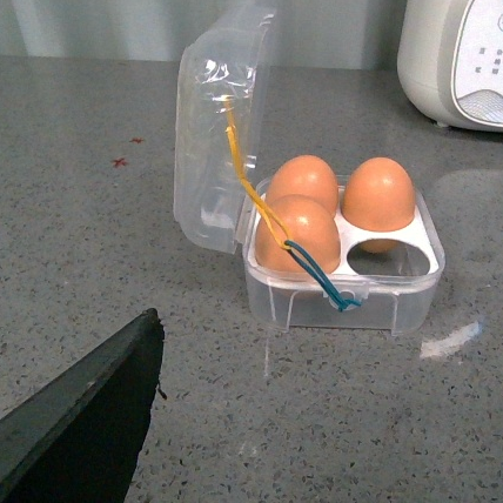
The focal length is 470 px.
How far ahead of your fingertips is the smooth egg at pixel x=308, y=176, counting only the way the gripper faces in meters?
The smooth egg at pixel x=308, y=176: 0.156m.
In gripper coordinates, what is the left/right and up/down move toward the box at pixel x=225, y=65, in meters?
Go 0.039m to the left and 0.037m up.
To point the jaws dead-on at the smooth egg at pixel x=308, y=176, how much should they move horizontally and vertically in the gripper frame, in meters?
Go 0.010m to the left and 0.033m down.
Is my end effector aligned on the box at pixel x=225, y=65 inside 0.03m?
No
